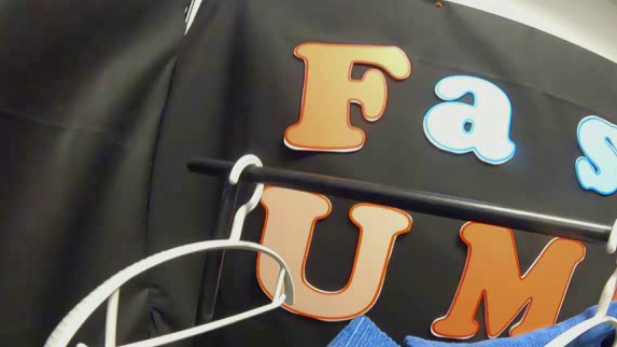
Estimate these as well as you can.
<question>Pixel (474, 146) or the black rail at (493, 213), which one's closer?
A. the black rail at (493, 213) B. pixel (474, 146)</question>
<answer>A</answer>
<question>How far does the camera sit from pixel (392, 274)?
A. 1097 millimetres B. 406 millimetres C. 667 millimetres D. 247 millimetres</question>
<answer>C</answer>
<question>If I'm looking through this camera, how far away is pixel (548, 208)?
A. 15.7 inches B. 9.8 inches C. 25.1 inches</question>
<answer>C</answer>
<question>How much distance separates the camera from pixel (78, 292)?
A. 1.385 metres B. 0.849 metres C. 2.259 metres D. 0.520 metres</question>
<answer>D</answer>
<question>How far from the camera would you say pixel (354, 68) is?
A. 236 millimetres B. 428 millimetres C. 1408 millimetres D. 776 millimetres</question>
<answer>D</answer>
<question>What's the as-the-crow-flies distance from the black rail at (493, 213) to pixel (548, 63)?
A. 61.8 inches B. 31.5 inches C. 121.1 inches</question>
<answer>B</answer>
